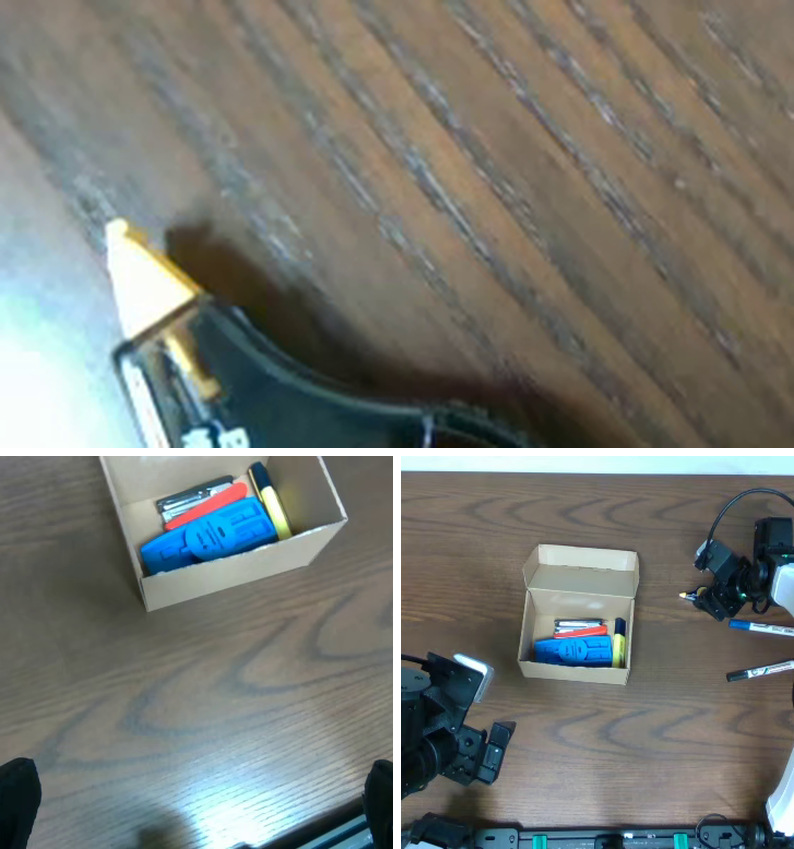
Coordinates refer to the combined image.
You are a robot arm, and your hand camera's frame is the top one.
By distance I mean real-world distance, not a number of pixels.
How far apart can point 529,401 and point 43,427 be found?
54 millimetres

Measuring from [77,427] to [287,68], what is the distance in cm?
4.6

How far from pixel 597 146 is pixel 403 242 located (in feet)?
0.079

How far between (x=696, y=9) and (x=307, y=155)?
47 mm

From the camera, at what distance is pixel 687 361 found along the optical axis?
9.8 centimetres

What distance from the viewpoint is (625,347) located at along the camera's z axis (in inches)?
3.91

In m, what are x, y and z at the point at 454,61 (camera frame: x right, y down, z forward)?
(0.007, -0.018, 0.105)

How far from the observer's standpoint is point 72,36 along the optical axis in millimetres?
109

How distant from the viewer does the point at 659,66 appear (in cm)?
10.3

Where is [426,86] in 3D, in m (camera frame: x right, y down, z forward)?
(0.004, -0.015, 0.105)

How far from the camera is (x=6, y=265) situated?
107 millimetres

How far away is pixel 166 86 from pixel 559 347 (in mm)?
53

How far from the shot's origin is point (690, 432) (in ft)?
0.320

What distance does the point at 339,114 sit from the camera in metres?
0.105

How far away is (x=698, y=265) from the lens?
10.0 centimetres

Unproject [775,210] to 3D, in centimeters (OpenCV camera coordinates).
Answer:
(4.2, -0.1, 9.9)

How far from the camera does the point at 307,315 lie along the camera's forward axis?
103mm

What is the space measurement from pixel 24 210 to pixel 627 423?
0.234ft
